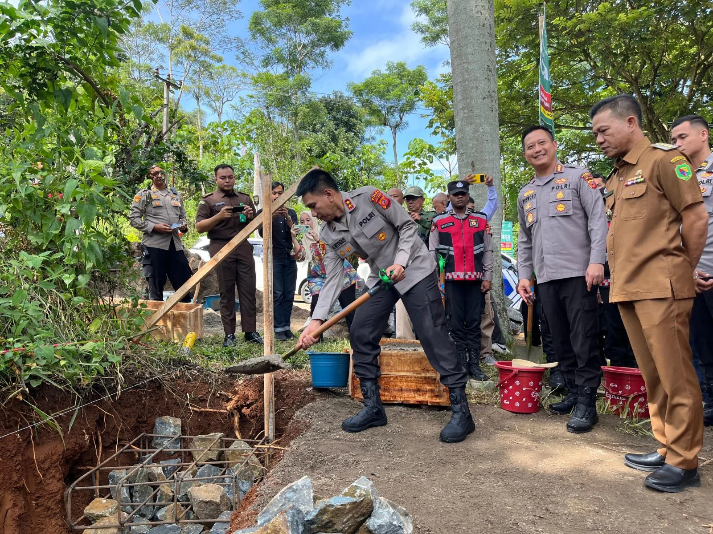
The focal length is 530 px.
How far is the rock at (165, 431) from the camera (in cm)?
419.5
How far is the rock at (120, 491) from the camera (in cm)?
368.4
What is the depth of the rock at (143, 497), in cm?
368.8
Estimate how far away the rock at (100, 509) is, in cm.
351.4
